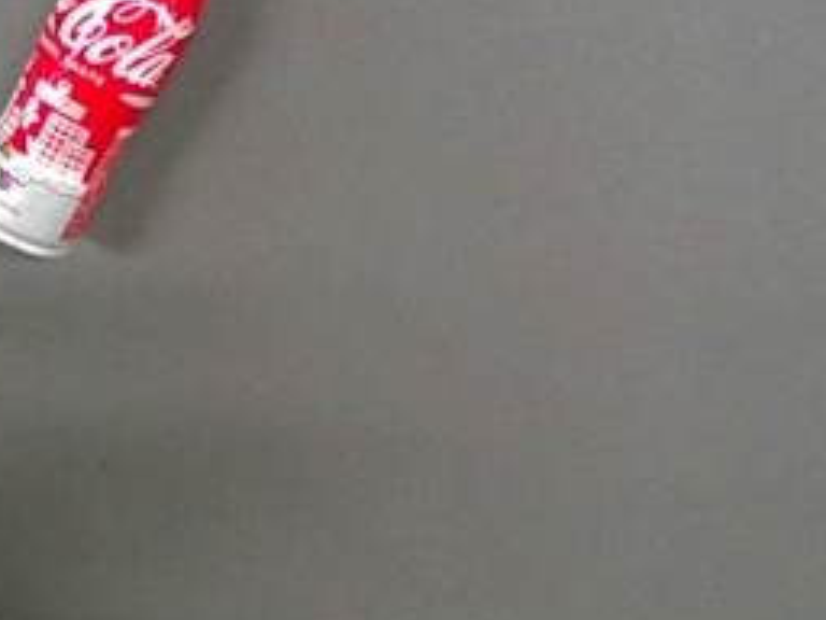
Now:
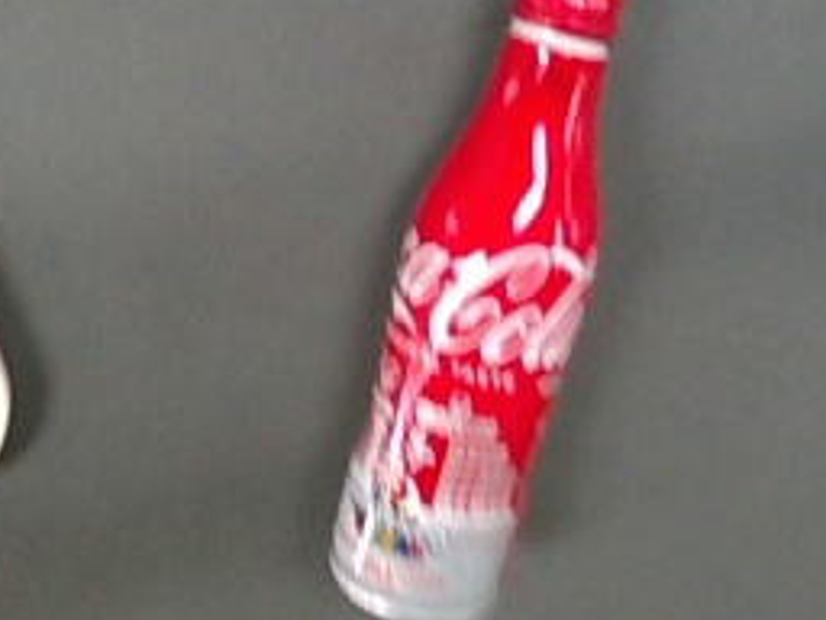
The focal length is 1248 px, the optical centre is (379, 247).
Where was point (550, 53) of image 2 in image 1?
out of view
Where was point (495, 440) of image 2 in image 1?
[80, 121]
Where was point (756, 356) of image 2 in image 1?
[301, 161]
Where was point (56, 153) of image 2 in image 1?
out of view
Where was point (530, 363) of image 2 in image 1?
[117, 73]
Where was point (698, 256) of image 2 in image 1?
[279, 75]
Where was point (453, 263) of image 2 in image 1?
out of view
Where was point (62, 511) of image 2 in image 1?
out of view
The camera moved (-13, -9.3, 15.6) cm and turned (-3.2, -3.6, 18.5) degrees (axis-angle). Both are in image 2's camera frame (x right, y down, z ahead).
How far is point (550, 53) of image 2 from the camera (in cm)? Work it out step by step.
Match in image 1: out of view, so can't triangulate
Depth ≈ 31.5 cm
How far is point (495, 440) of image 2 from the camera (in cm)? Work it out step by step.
Match in image 1: (80, 121)
Lens distortion: small
Without the rotation = (80, 121) rotated by (3.2, 3.6, -18.5) degrees = (124, 142)
Parallax in x = 124 - 495 = -371 px
Pixels from centre = 124 - 379 = -255 px
Depth = (focal length · move right - pixels from centre · move ahead) / parallax = (1248 · (-13) - (-255) · 15.6) / (-371) = (-16224 - (-3978)) / (-371) = -12246 / (-371) = 33.0 cm
